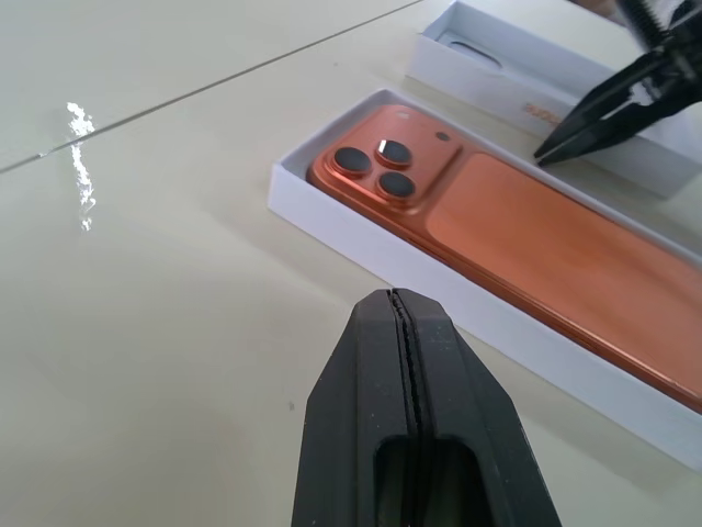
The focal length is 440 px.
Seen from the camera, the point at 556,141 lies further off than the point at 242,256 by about 0.090 metres.
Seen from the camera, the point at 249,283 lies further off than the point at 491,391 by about 0.080 metres.
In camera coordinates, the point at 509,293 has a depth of 0.147 metres.
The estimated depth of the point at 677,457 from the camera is 0.147 metres.
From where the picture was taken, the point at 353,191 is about 0.159 metres away.
